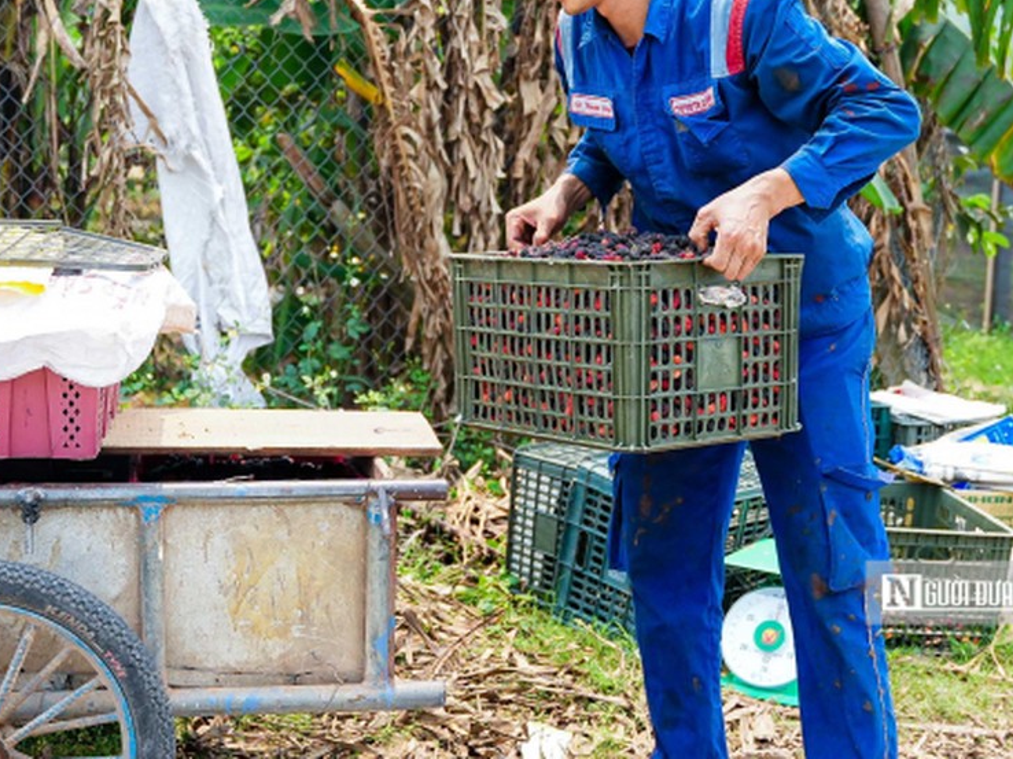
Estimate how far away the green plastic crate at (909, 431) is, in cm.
566.0
